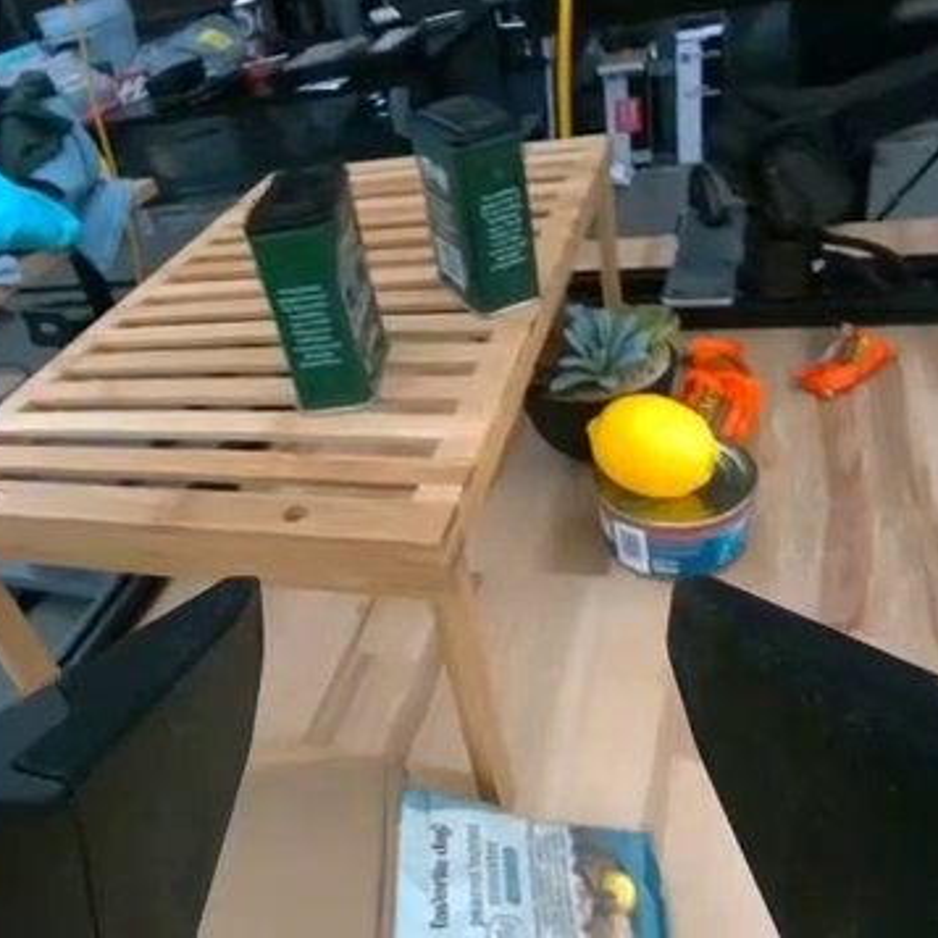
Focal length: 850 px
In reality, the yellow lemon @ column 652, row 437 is 6.4 cm wide.
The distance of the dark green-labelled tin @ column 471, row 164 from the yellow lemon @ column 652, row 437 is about 17.5 cm.
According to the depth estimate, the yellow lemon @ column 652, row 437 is 44.1 cm from the camera.
